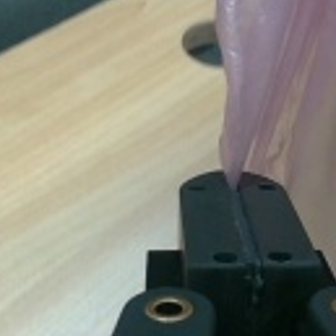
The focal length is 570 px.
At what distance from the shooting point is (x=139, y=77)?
13.35 inches

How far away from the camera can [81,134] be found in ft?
1.00

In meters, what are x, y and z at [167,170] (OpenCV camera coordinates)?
(0.000, 0.002, 0.287)

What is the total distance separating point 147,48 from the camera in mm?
358

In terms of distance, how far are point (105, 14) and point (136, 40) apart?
3.5cm

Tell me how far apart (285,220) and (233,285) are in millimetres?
20

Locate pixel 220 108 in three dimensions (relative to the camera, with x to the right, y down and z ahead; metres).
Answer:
(0.030, -0.033, 0.322)

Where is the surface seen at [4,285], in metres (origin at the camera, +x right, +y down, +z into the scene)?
(-0.070, 0.050, 0.240)

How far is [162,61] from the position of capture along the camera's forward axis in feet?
1.15

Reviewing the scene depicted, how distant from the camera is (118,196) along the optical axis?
275 mm

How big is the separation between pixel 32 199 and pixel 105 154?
0.146 ft

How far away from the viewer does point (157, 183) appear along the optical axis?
281mm

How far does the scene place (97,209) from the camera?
269mm

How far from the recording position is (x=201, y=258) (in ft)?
0.29

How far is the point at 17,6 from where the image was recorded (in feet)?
5.09

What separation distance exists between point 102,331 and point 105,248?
0.04 m
